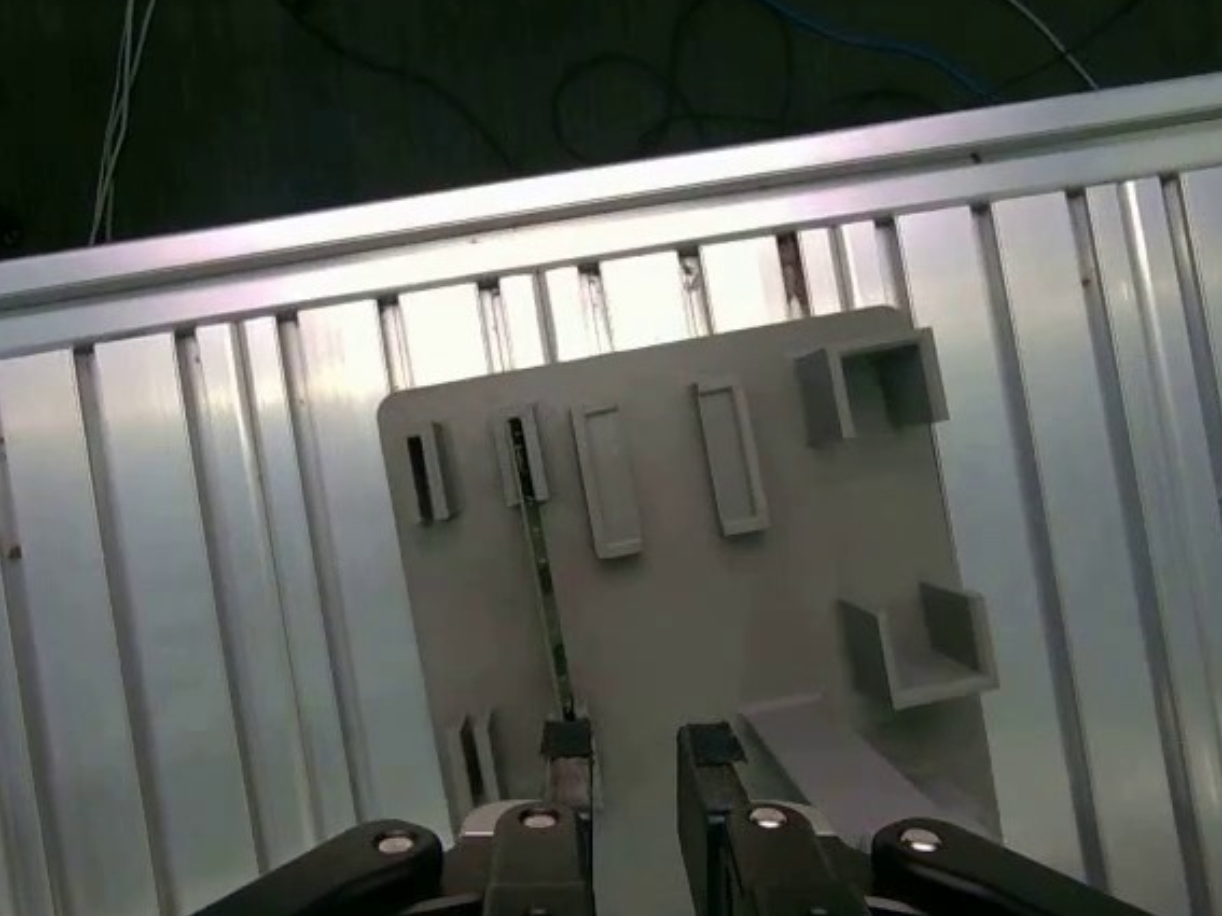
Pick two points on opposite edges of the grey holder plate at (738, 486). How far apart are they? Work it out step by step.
Real size ≈ 20.7 cm
Opposite edges: (427, 678), (957, 579)
Size in pixels = sqrt((957 - 427)^2 + (678 - 579)^2) = 539 px
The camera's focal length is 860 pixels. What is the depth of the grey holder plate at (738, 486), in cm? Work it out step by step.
Depth = focal length * real size / size in pixels = 860 * 20.7 / 539 = 33.0 cm
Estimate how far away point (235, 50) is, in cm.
117.8
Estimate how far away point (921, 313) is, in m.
0.339
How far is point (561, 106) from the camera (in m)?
1.180
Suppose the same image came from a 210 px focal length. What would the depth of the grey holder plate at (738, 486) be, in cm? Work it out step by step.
Depth = focal length * real size / size in pixels = 210 * 20.7 / 539 = 8.1 cm
